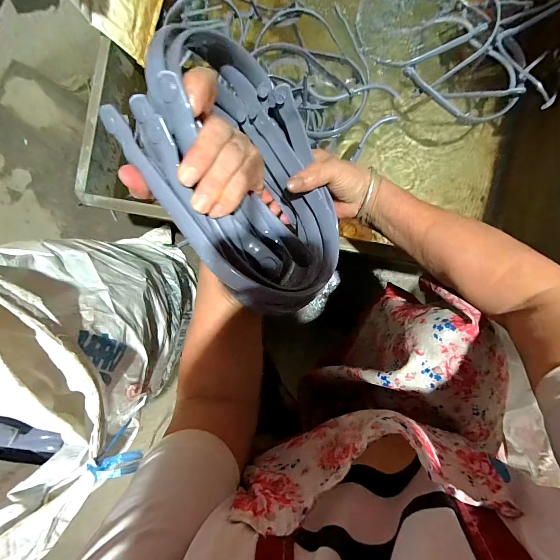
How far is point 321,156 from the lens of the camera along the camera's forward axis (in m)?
0.348

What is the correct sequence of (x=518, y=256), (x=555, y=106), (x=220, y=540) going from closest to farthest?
(x=220, y=540) → (x=518, y=256) → (x=555, y=106)

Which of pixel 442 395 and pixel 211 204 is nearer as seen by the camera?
pixel 211 204

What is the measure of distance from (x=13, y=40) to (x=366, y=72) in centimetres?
96.7

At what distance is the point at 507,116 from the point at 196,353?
2.521 feet

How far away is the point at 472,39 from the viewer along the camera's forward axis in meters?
0.555

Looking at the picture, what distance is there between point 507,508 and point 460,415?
0.432 ft

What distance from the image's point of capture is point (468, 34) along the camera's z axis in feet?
1.784

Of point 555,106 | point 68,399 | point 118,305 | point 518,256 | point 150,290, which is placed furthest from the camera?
point 555,106

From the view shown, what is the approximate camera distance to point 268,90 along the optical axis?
0.321 m

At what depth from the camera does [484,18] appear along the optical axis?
1.808 ft

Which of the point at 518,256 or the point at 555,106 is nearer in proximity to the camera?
the point at 518,256

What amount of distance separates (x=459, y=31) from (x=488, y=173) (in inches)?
10.86

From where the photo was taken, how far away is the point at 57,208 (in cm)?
84.5

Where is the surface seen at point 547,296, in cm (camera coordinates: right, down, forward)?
(22.5, 1.4, 25.7)

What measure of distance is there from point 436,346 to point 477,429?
95 mm

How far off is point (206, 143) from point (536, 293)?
0.293 metres

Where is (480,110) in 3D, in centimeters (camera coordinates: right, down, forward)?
(44.1, -37.3, 67.2)

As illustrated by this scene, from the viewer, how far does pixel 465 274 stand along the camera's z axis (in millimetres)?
302

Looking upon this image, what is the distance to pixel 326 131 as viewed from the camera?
0.605m

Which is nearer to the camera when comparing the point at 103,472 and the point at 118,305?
the point at 103,472

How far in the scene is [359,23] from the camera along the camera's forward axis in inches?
22.90

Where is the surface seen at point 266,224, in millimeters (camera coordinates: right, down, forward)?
(-11, -46, 254)
